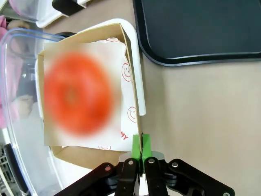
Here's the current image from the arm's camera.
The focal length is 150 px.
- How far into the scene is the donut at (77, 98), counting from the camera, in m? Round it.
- 0.15 m.
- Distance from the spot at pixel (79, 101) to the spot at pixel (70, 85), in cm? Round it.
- roughly 2 cm
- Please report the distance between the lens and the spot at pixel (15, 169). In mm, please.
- It's roughly 145 mm from the lens.
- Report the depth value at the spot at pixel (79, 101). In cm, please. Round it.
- Depth: 15 cm.
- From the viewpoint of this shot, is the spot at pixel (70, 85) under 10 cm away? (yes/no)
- no
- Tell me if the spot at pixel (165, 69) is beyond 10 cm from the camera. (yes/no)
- yes
